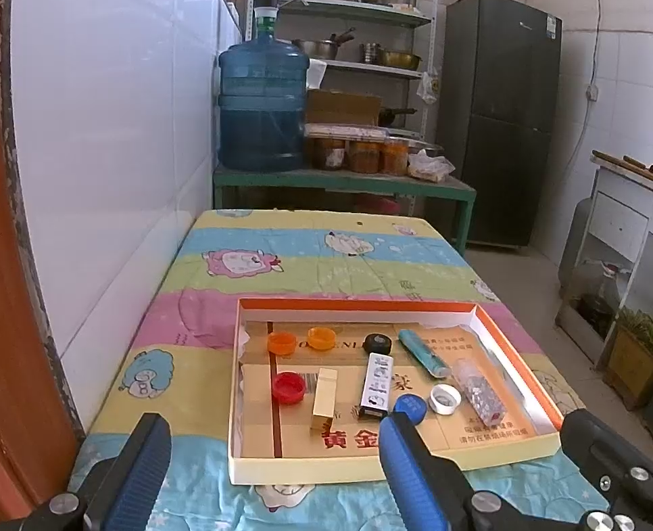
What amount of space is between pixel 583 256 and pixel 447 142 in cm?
104.3

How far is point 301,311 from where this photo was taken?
0.473m

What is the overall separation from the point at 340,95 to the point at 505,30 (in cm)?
128.1

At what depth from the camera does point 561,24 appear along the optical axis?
5.772 feet

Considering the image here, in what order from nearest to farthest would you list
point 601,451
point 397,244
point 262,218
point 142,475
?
point 142,475
point 601,451
point 397,244
point 262,218

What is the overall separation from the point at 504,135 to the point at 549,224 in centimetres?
64.1

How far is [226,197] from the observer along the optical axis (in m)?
1.202

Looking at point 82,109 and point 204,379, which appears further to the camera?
point 204,379

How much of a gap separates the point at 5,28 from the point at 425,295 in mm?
567

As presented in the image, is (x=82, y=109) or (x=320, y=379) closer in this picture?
(x=82, y=109)

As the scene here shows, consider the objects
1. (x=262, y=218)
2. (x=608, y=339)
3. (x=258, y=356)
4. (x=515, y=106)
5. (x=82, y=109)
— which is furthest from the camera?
(x=515, y=106)

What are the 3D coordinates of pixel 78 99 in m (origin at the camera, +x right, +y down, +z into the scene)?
(-0.193, -0.140, 0.272)

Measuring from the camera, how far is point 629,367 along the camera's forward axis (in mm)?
1142

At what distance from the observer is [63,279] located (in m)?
0.271

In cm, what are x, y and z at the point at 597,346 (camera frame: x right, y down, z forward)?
(106.8, 27.6, 134.4)

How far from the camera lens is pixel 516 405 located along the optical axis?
0.382 meters

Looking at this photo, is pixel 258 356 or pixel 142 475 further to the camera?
pixel 258 356

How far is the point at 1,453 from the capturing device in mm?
182

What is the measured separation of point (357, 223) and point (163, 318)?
1.577 ft

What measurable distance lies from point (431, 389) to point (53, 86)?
407 mm

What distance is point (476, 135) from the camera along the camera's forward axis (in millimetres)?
2057

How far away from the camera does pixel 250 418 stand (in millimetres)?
332

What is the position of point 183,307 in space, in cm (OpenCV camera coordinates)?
(-17.5, 5.0, 48.7)
